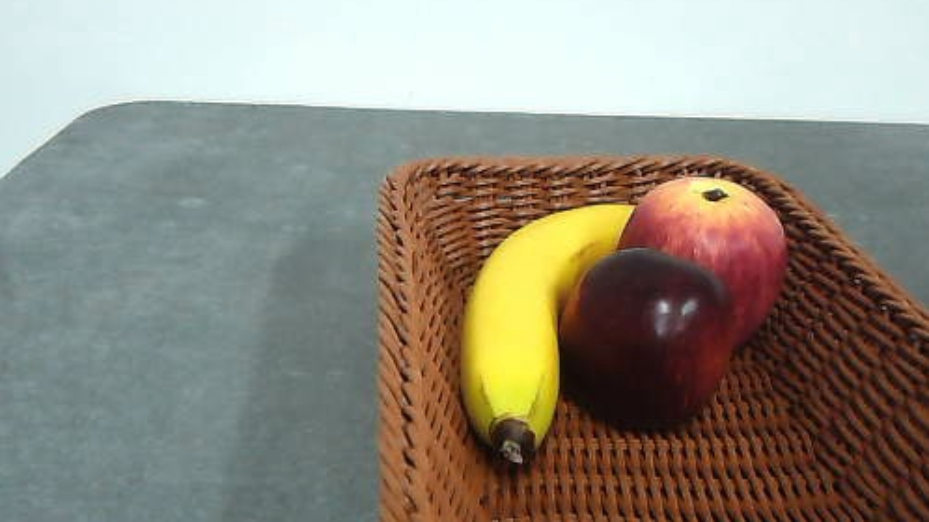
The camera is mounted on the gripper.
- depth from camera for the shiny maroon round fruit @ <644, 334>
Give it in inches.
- 11.9 in
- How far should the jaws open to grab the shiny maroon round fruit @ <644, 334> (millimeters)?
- 61 mm
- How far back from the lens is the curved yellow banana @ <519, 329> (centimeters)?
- 31.3 cm
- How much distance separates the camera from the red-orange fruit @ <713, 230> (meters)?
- 0.340 m
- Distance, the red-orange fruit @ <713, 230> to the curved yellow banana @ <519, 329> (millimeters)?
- 94 mm
